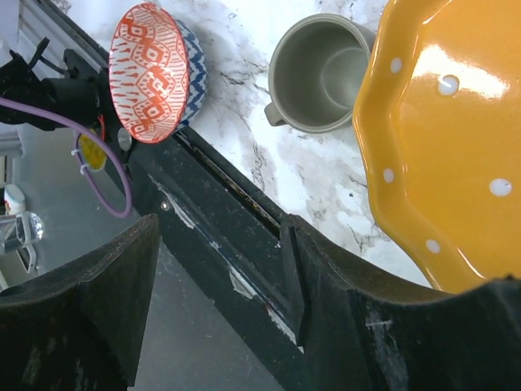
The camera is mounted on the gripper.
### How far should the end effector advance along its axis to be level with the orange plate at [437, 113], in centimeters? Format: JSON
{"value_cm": 4.7}

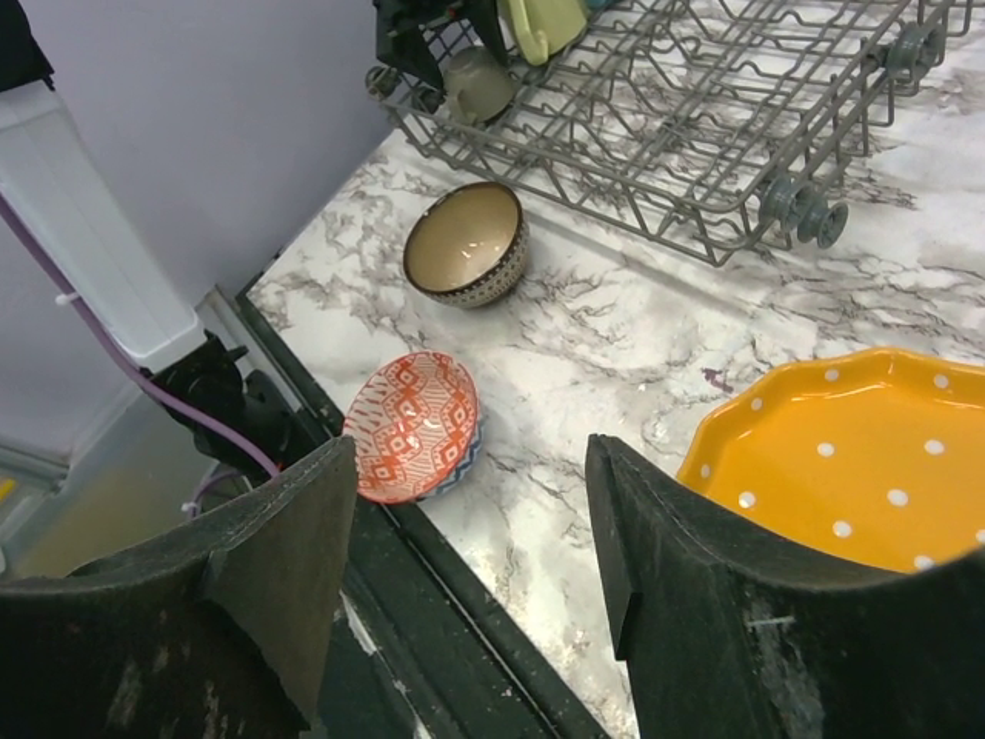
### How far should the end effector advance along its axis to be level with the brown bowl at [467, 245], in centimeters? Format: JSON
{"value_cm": 36.0}

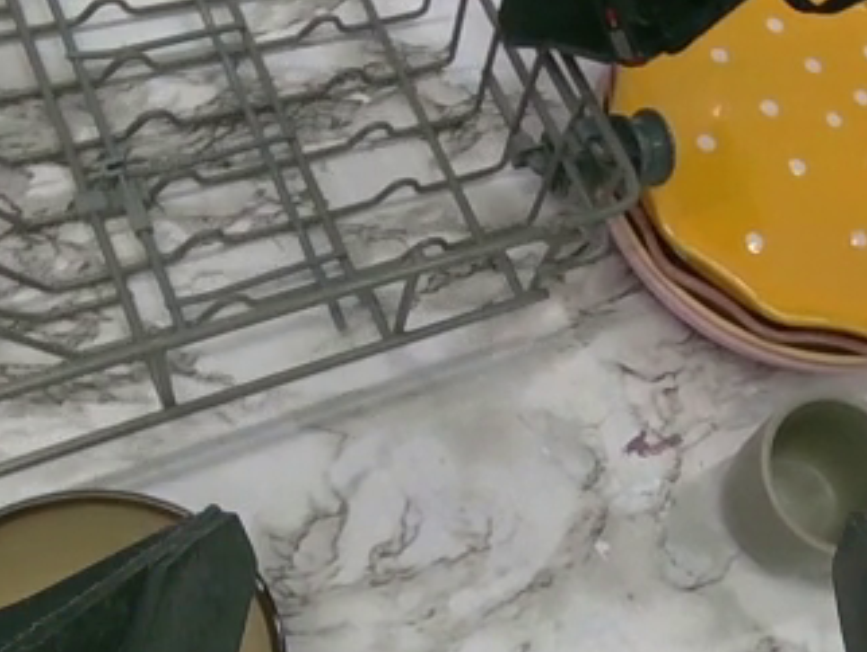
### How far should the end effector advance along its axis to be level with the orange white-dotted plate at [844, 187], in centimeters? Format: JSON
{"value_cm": 28.8}

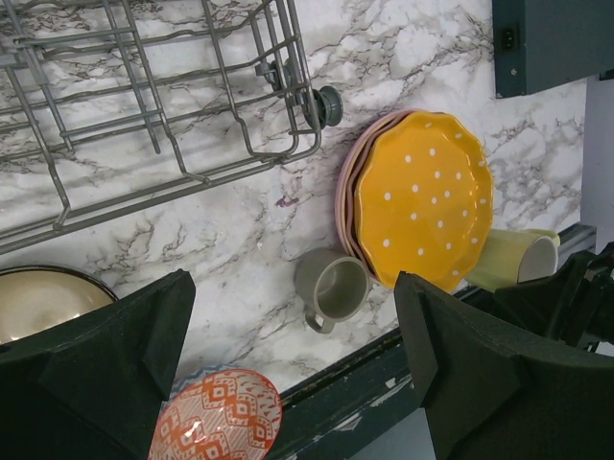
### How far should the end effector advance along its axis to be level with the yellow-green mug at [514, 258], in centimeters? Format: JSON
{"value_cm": 16.9}

